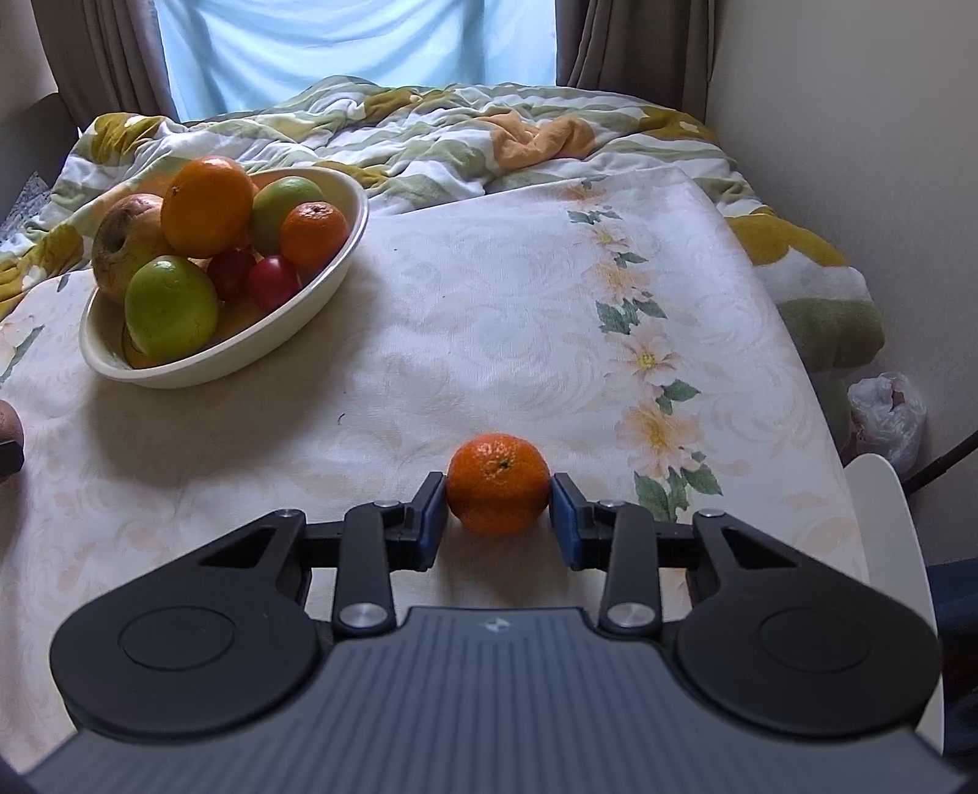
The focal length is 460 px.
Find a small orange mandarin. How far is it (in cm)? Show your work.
Pixel: (499, 483)
Edges: (445, 484), (550, 484)
Size in the image = 550 - 445 = 105 px
Actual size ≈ 3.0 cm
Distance = focal length · actual size / size in the image = 460 · 3.0 / 105 = 13.1 cm
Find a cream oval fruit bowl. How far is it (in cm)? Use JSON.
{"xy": [269, 342], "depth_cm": 19.2}
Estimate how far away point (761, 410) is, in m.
0.178
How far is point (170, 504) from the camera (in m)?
0.157
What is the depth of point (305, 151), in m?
0.700
